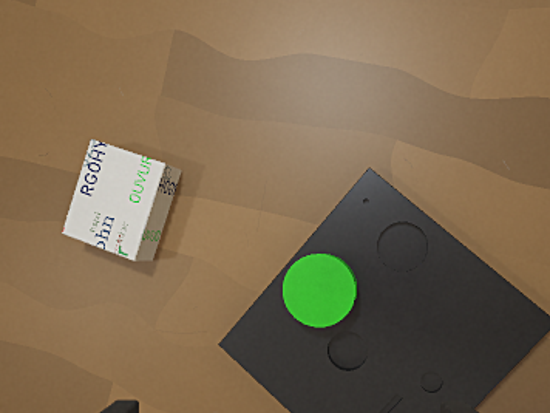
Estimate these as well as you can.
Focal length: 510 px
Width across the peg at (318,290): 1.9 inches
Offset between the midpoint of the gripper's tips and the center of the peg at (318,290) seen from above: 1.2 inches
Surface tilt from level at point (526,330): 0°
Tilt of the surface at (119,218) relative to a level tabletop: 0°
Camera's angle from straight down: 13°
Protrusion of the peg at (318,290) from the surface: 0.9 inches
